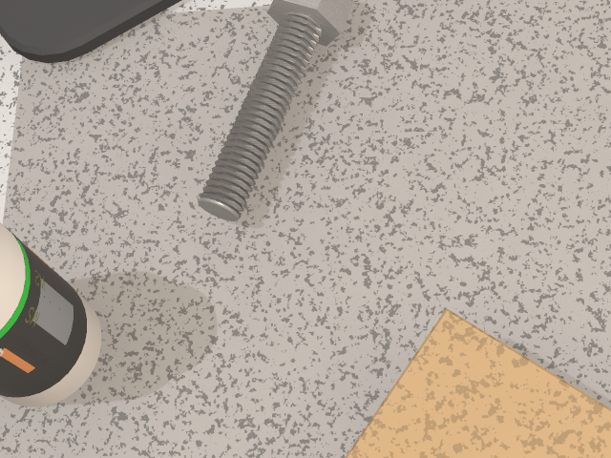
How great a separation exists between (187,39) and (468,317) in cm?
15.0

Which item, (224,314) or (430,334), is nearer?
(430,334)

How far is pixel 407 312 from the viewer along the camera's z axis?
368 mm

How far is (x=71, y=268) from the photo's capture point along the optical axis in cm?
39.3

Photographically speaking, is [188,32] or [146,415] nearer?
[146,415]

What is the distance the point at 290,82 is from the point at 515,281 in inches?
4.06

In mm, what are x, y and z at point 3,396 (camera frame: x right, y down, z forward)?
(-99, 55, 365)

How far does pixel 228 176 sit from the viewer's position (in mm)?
375

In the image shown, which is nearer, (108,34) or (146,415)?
(146,415)

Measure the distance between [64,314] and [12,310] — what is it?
0.112 ft

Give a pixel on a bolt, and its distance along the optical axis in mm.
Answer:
(269, 99), 384 mm

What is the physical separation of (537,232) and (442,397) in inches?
3.23

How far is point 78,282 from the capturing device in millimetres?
390

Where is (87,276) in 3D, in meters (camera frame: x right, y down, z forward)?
(-0.076, 0.017, 0.391)

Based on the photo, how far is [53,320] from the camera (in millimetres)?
340

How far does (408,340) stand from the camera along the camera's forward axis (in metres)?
0.365

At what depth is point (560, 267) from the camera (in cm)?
36.5

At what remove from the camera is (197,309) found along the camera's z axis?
1.246 ft
